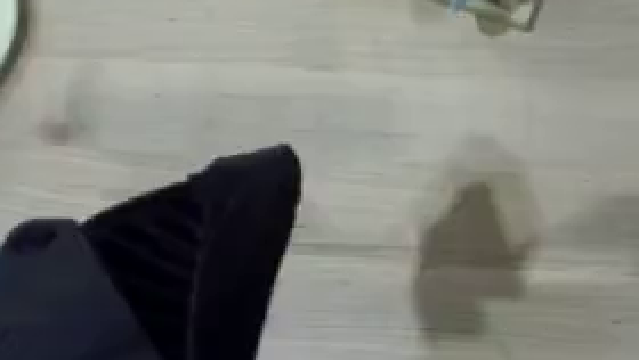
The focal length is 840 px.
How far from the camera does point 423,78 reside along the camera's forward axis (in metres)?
0.407

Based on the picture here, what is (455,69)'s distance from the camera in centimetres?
40.3

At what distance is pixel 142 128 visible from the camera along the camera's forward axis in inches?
17.33

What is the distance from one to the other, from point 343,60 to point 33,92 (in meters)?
0.159

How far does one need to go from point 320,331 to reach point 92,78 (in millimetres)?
173

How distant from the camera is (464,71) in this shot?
0.402 meters

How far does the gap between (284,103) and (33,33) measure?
0.139 meters

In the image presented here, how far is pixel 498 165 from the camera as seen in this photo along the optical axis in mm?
393

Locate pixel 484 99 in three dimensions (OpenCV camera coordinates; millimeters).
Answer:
(80, -39, 398)

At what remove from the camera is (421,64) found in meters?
0.408

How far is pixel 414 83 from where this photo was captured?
408 millimetres

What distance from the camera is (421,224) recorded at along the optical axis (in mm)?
400

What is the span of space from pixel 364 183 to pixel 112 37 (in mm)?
151

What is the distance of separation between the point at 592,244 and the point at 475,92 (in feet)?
0.302

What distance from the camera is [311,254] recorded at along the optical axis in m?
0.412

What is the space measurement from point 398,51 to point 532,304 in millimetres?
139

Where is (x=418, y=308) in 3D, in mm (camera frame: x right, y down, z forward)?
(47, 60, 396)

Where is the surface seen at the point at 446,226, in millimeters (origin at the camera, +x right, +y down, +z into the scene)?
(60, 23, 397)
